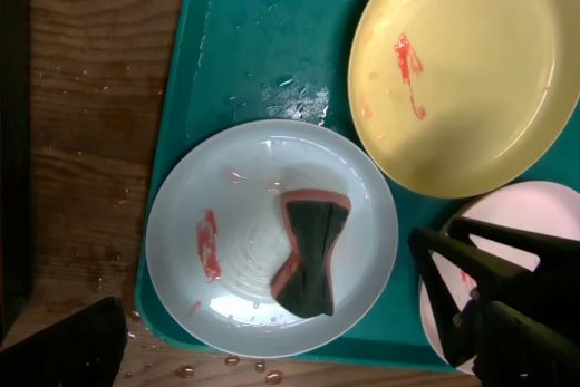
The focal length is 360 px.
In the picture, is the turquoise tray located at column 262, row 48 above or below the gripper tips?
Above

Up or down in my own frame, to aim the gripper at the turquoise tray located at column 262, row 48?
Up

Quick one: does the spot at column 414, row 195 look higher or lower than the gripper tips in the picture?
Higher

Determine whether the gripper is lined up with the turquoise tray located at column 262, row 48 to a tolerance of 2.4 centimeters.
No

